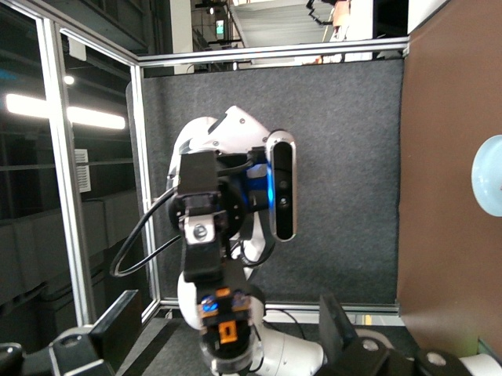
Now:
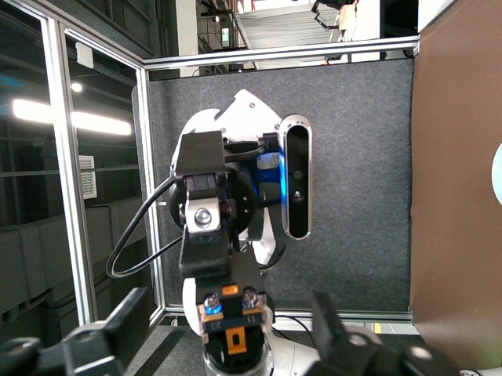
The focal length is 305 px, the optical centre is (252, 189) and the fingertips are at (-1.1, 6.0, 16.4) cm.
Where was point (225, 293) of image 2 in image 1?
[219, 294]
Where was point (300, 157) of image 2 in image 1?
[285, 170]
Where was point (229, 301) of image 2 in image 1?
[222, 300]
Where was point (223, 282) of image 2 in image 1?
[218, 285]
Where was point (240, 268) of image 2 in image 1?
[231, 273]
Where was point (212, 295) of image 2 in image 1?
[209, 296]
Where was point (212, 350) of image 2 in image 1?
[209, 340]
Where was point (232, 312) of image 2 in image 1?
[225, 309]
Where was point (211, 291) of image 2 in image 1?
[208, 292]
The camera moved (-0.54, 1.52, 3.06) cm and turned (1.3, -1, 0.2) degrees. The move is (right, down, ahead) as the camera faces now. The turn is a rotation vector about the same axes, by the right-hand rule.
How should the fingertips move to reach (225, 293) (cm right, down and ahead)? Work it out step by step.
Match in image 1: (219, 294)
Lens distortion: small
Without the rotation = (219, 294) rotated by (-1.3, 1, -0.2) degrees = (225, 302)
Parallax in y = 302 - 293 = 9 px, too small to triangulate
Estimated depth ≈ 16.0 cm
Right of the camera = (x - centre x) · depth / focal length = (225 - 252) · 16.0 / 305 = -1.4 cm
Down from the camera = (y - centre y) · depth / focal length = (293 - 189) · 16.0 / 305 = 5.5 cm
From the fingertips = (right, down, depth) - fingertips = (-1.4, 5.5, 16.0) - (-1.1, 6.0, 16.4) = (-0.3, -0.5, -0.4) cm
Between the fingers? yes
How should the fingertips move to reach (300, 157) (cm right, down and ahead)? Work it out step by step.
Match in image 1: (285, 170)
Lens distortion: small
Without the rotation = (285, 170) rotated by (-1.3, 1, -0.2) degrees = (290, 177)
Parallax in y = 177 - 157 = 20 px
Pixels from centre = 177 - 189 = -12 px
Depth = (focal length · move down - pixels from centre · move ahead) / parallax = (305 · 1.52 - (-12) · 3.06) / 20 = (463.6 - (-36.72)) / 20 = 500.32 / 20 = 25.0 cm
Right of the camera = (x - centre x) · depth / focal length = (300 - 252) · 25.0 / 305 = 3.9 cm
Down from the camera = (y - centre y) · depth / focal length = (157 - 189) · 25.0 / 305 = -2.6 cm
From the fingertips = (right, down, depth) - fingertips = (3.9, -2.6, 25.0) - (-1.1, 6.0, 16.4) = (5.0, -8.6, 8.6) cm
Between the fingers? no
